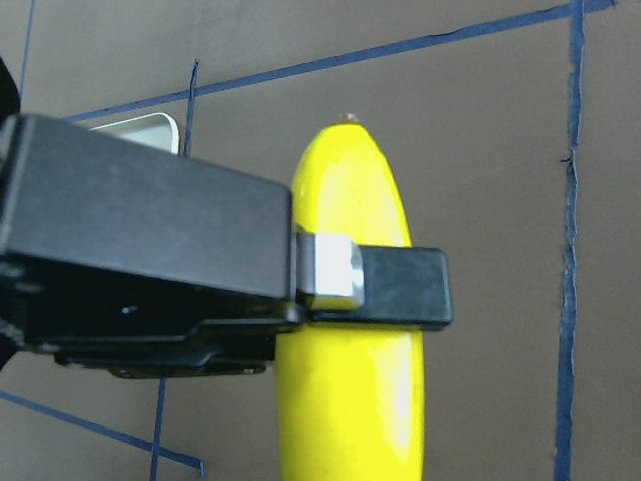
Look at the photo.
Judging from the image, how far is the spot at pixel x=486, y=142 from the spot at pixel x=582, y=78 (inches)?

3.0 in

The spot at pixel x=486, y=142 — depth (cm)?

41.6 cm

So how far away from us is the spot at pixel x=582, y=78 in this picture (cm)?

38.4 cm

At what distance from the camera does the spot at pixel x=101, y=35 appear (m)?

0.732 m

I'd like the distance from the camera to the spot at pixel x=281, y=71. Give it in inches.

21.3 in

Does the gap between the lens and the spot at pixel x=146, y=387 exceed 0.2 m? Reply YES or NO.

YES

